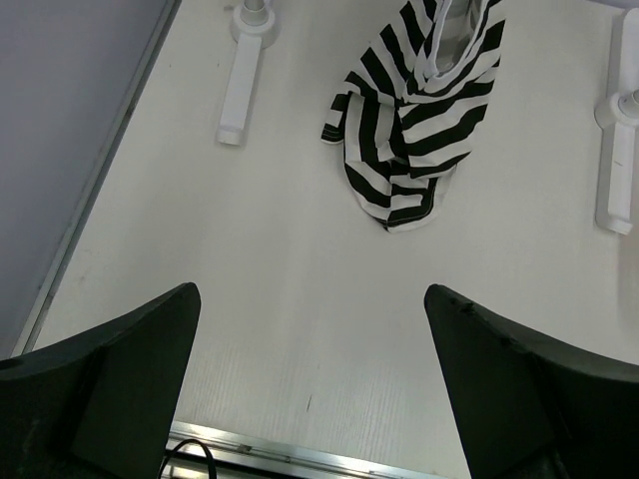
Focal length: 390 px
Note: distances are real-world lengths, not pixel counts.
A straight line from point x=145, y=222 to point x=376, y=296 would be 271 millimeters long.
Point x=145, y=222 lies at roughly 433 millimeters from the camera.
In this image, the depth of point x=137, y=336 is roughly 97 millimeters.
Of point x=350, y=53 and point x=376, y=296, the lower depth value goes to point x=376, y=296.
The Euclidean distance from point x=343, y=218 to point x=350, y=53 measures 241 millimeters.
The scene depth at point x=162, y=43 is 514 millimeters.
